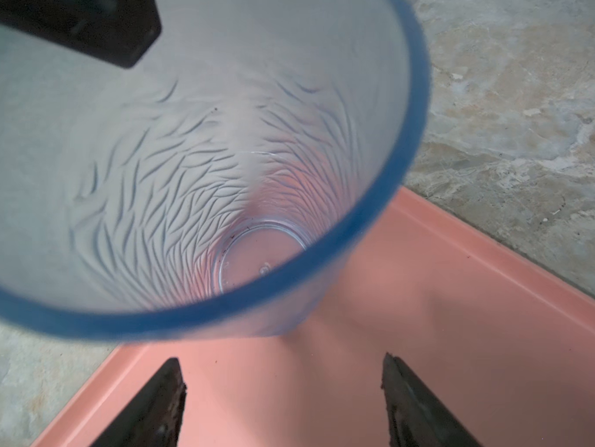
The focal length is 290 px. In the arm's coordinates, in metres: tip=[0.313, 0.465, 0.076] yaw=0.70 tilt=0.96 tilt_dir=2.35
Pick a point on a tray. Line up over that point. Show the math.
Tray: pixel (484, 356)
Going straight down, the gripper lands at: (290, 375)
Gap right in the picture ≈ 0.096 m
Gap up in the picture ≈ 0.009 m
Picture right, in the arm's axes = (cos(yaw), sin(yaw)) = (cos(0.70), sin(0.70)) = (0.765, 0.644)
Picture up, in the arm's axes = (-sin(yaw), cos(yaw)) = (-0.644, 0.765)
Move = gap right × picture right + gap up × picture up = 0.096 × (0.765, 0.644) + 0.009 × (-0.644, 0.765) = (0.068, 0.069) m
Target = tip + move = (0.313, 0.465) + (0.068, 0.069) = (0.381, 0.534) m
Length of the move = √(0.068² + 0.069²) = 0.097 m
Lined up before moving (within 0.02 m)? 0.097 ≥ 0.02, so no
